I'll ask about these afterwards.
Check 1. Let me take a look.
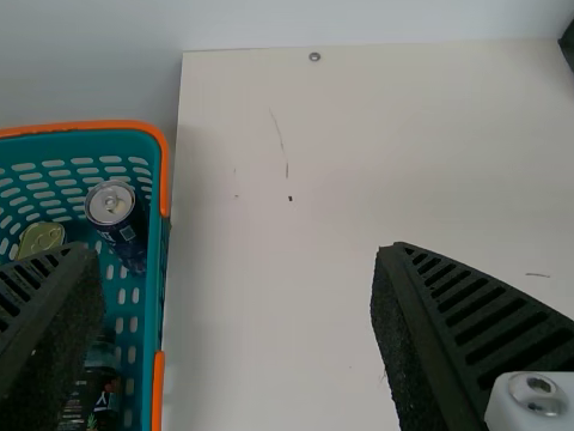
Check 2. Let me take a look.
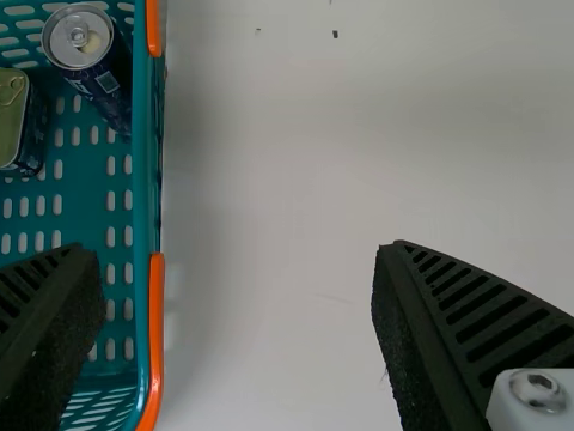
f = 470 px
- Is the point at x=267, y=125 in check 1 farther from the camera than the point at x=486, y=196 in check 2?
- yes
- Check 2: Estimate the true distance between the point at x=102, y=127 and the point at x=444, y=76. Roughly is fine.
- 34 cm
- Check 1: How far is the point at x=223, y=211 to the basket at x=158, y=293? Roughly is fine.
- 13 cm
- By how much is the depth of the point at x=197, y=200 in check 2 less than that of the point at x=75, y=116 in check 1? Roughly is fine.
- 35 cm
